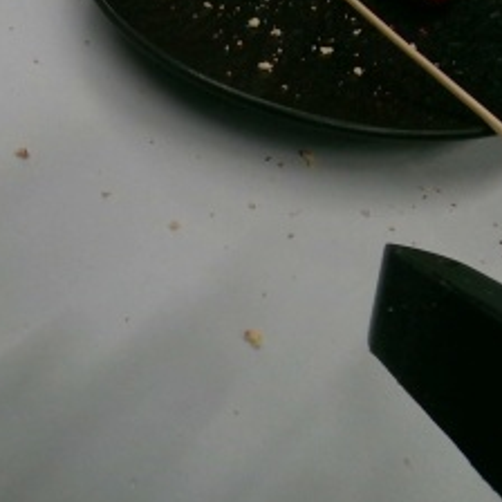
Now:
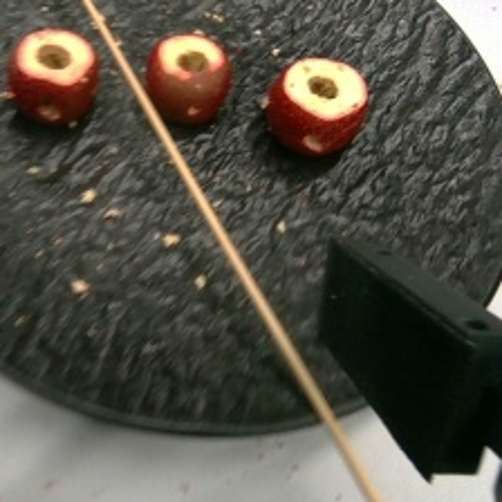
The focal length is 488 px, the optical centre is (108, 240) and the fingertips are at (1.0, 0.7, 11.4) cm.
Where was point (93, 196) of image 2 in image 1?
[257, 23]
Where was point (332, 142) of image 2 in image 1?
out of view
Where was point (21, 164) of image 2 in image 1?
out of view
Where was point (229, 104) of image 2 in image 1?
out of view
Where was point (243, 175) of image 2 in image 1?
[372, 18]
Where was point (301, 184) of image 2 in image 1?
[419, 26]
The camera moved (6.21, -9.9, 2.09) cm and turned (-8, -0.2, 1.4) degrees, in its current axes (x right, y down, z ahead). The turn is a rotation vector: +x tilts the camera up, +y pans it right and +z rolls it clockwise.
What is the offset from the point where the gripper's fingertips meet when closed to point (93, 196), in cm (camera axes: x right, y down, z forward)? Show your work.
In image 1: (257, 23)
Lens distortion: small
Without the rotation = (257, 23) rotated by (8, 0.2, -1.4) degrees = (264, -69)
Shift in y = -69 − 196 = -265 px
Pixels from centre = -69 − 240 = -309 px
Depth = (focal length × move down − pixels from centre × move ahead) / shift = (488 × (-9.9) − (-309) × 2.09) / (-265) = (-4831.2 − (-645.81)) / (-265) = -4185.39 / (-265) = 15.8 cm
Right of the camera = (x − centre x) × depth / focal length = (93 − 108) × 15.8 / 488 = -0.5 cm
Down from the camera = (y − centre y) × depth / focal length = (196 − 240) × 15.8 / 488 = -1.4 cm
From the fingertips = (right, down, depth) − fingertips = (-0.5, -1.4, 15.8) − (1.0, 0.7, 11.4) = (-1.5, -2.1, 4.4) cm
Would closing now pinch that exact spot? no
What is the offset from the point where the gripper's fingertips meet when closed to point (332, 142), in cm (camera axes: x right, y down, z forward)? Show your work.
In image 1: out of view, so can't triangulate
Estimated depth ≈ 15.4 cm
Right of the camera = (x − centre x) × depth / focal length = (332 − 108) × 15.4 / 488 = 7.1 cm
Down from the camera = (y − centre y) × depth / focal length = (142 − 240) × 15.4 / 488 = -3.1 cm
From the fingertips = (right, down, depth) − fingertips = (7.1, -3.1, 15.4) − (1.0, 0.7, 11.4) = (6.1, -3.8, 4.0) cm
Would closing now pinch that exact spot? no
